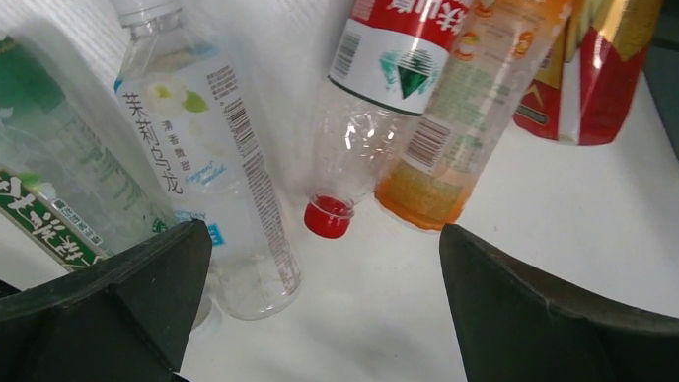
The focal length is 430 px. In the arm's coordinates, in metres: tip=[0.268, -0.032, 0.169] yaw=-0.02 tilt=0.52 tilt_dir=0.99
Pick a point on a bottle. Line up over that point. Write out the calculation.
Bottle: pixel (181, 93)
Spot straight below the gripper: (263, 108)
Error right in the picture ≈ -0.047 m
Error up in the picture ≈ 0.029 m
Picture right, in the arm's axes = (cos(yaw), sin(yaw)) = (cos(-0.02), sin(-0.02)) = (1.000, -0.020)
Picture up, in the arm's axes = (-sin(yaw), cos(yaw)) = (0.020, 1.000)
Move = error right · picture right + error up · picture up = -0.047 · (1.000, -0.020) + 0.029 · (0.020, 1.000) = (-0.046, 0.030) m
New position = tip + move = (0.268, -0.032) + (-0.046, 0.030) = (0.222, -0.002) m
Distance to move = √((-0.046)² + 0.030²) = 0.055 m
Lined up to begin with (within 0.02 m)? 0.055 ≥ 0.02, so no
